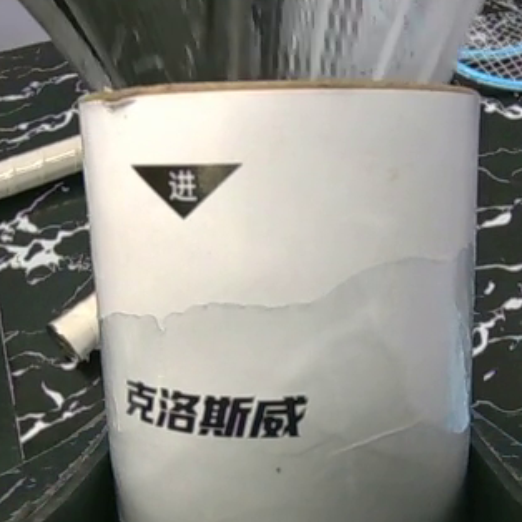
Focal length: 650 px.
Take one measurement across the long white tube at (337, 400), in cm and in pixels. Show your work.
True span ≈ 5.3 cm
Edges: (107, 400), (469, 400)
Span in pixels = 469 - 107 = 362 px
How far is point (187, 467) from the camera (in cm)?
8.5
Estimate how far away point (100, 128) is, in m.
0.078
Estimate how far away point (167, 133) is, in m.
0.072
